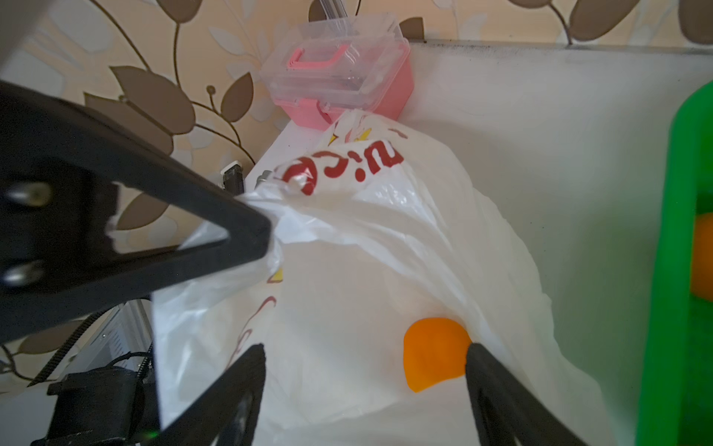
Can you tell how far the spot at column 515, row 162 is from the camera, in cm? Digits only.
33.9
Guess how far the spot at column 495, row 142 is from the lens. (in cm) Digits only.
36.4
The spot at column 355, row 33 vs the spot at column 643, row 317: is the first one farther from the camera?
Yes.
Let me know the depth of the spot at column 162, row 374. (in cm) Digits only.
12.1
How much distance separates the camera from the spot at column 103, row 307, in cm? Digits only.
8.9
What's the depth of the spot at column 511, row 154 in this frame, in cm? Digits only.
34.6
